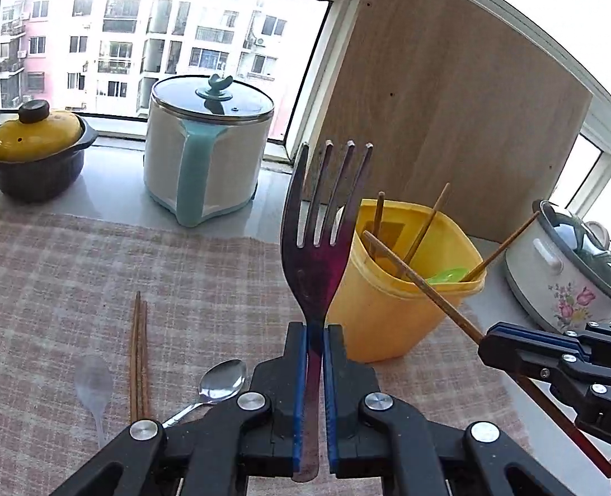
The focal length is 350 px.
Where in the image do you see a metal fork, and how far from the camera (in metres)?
[316,277], 0.129 metres

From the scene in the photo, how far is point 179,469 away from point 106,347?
0.877ft

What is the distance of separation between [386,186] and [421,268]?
0.731ft

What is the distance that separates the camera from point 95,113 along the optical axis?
20.90 inches

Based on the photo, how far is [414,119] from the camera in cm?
50.2

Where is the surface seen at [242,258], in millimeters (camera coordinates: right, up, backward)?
(-77, -12, -417)

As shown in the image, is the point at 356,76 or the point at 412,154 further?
the point at 412,154

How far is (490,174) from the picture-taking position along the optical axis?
58.0 cm

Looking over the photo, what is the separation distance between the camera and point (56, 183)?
37.5 centimetres

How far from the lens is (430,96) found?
482 millimetres

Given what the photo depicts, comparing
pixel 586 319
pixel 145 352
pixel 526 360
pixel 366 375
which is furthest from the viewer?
pixel 586 319

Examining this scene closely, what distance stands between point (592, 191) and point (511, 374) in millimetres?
1038

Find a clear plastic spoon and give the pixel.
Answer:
[93,390]

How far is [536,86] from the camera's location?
1.587 ft

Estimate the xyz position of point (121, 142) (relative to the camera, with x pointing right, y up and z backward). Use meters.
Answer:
(-0.326, 0.186, -0.528)

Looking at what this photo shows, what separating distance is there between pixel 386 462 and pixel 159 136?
0.410 m

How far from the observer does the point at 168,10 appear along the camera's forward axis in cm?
43.9

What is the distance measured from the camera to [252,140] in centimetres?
40.9

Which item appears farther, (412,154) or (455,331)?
(412,154)
